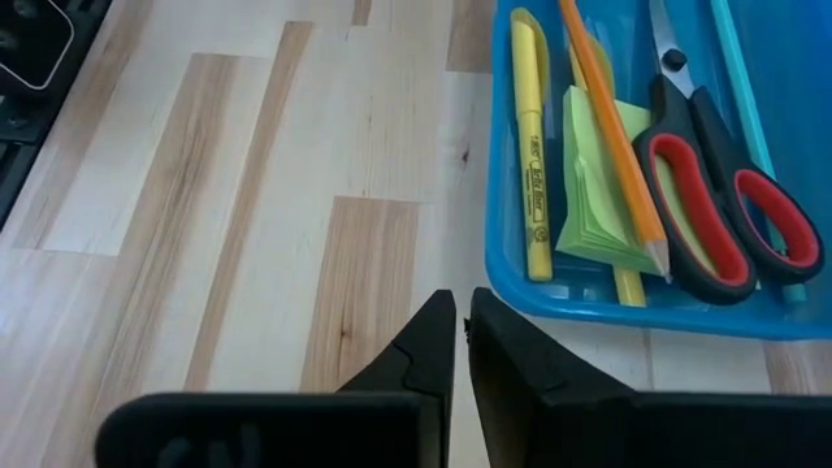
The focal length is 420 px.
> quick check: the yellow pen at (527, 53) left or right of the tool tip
right
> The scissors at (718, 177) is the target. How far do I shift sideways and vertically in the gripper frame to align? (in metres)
right 0.104 metres / up 0.020 metres
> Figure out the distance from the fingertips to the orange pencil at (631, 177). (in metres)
0.085 metres
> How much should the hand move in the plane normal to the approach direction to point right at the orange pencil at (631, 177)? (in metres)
right 0.064 metres / up 0.023 metres
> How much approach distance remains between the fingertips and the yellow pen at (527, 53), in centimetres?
11.6 centimetres
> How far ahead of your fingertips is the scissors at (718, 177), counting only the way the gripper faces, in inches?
2.4 inches
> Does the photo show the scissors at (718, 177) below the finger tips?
no
